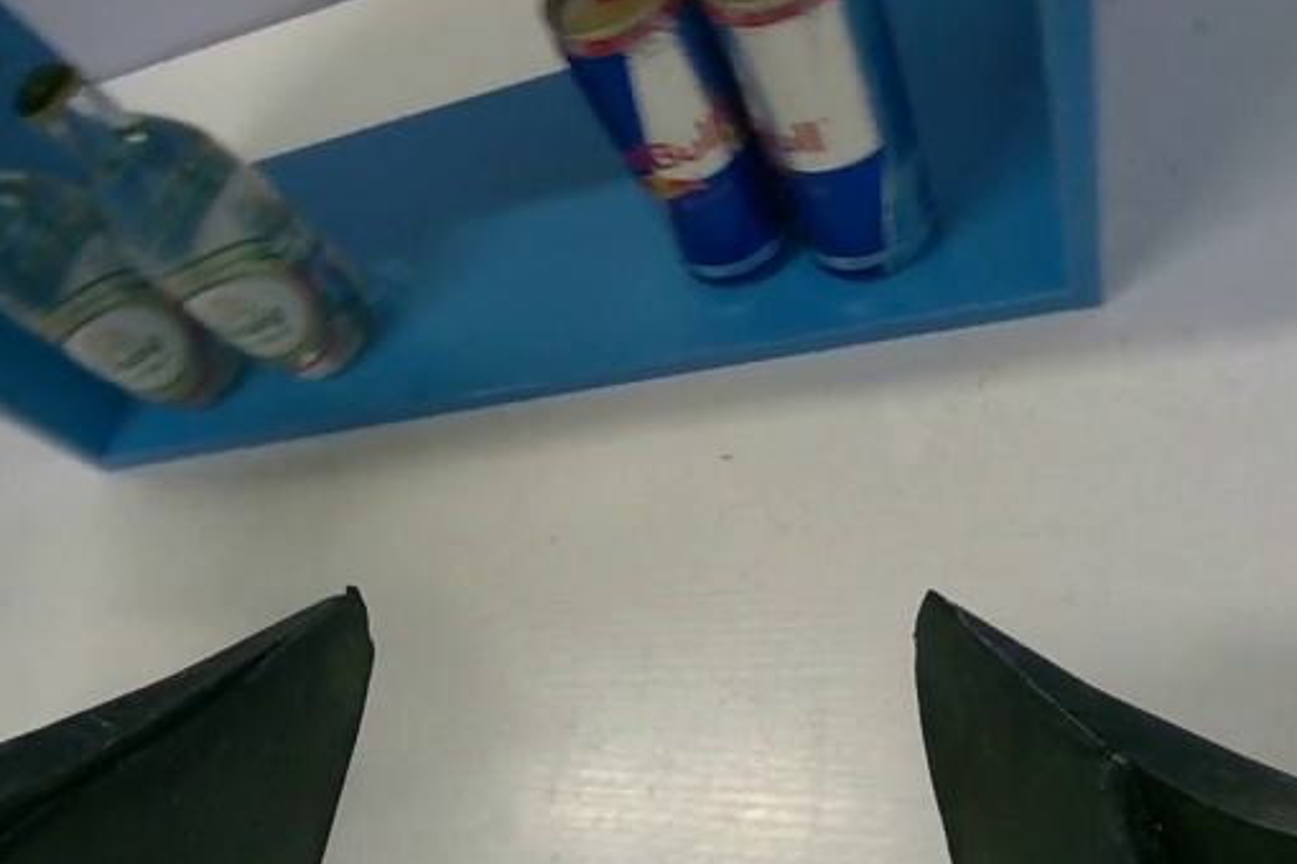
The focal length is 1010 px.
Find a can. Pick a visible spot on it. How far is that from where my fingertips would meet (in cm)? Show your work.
Where the fingertips would meet: at (637, 625), depth ≈ 14.9 cm
Can: at (633, 31), depth ≈ 30.6 cm
Forward = object depth − fingertip depth = 30.6 − 14.9 = 15.7 cm
Right of the fingertips ≈ -0.7 cm
Down from the fingertips ≈ -16.2 cm
Total distance = √(forward² + right² + down²) = √(15.7² + (-0.7)² + (-16.2)²) = 22.6 cm
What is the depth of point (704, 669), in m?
0.362
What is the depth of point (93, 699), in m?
0.469
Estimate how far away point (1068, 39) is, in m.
0.260
